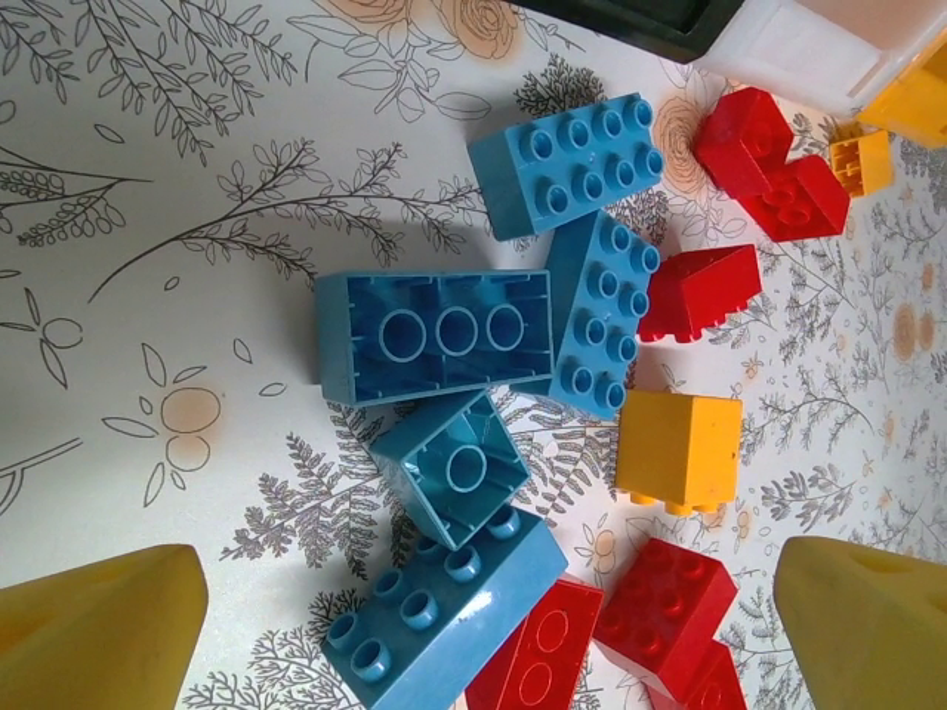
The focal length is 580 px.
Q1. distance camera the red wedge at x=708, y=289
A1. 20 cm

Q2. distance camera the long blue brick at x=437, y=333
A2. 15 cm

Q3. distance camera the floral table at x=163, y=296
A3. 13 cm

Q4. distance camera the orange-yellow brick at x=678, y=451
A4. 20 cm

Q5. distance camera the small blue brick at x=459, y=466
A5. 16 cm

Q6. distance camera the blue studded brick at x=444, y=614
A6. 14 cm

